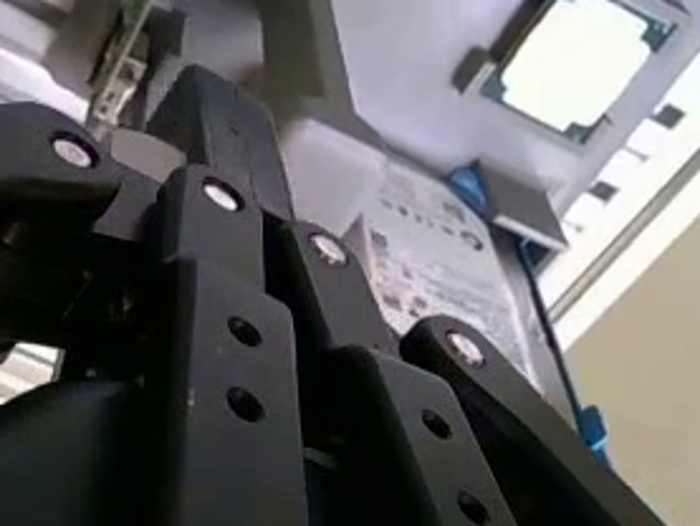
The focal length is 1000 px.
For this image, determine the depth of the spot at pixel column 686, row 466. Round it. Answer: 1.79 m.
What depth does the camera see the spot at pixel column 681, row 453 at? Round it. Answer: 1.78 m.
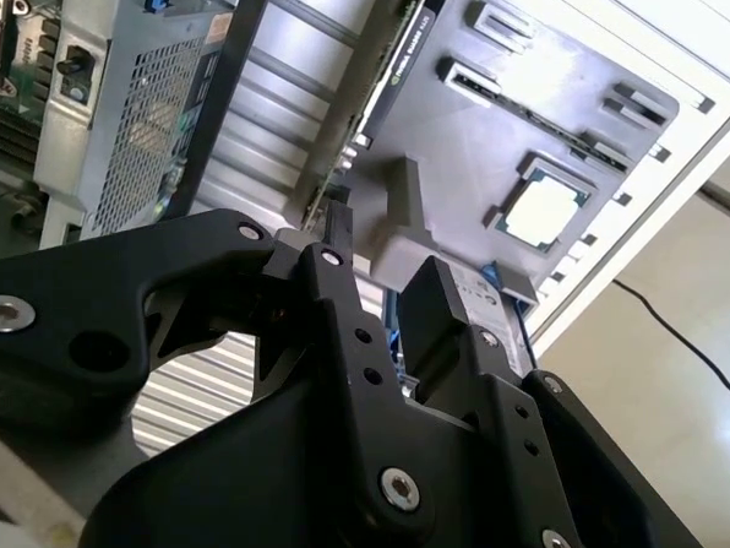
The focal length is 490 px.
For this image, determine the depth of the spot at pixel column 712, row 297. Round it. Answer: 1.38 m.
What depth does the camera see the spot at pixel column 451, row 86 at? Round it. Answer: 0.30 m.
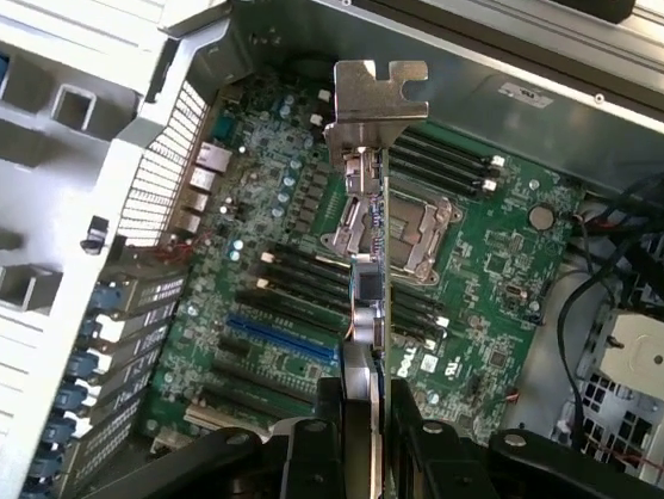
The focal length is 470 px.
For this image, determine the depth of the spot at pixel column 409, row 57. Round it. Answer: 0.27 m.
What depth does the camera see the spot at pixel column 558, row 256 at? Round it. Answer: 0.39 m.
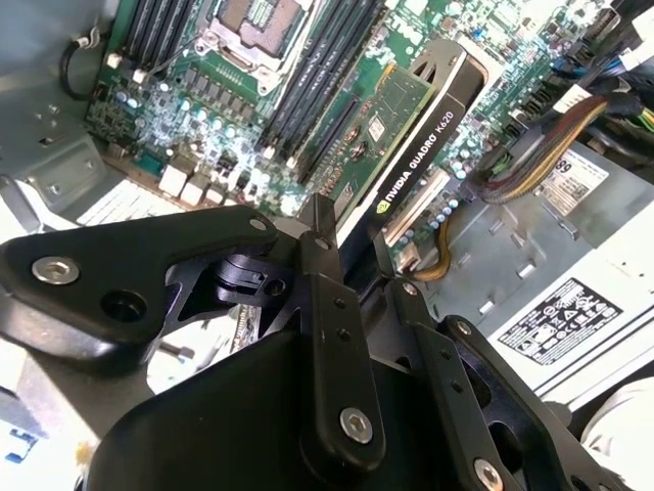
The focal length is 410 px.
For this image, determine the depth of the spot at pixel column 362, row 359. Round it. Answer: 0.08 m.
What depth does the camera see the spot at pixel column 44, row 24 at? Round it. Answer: 0.24 m.
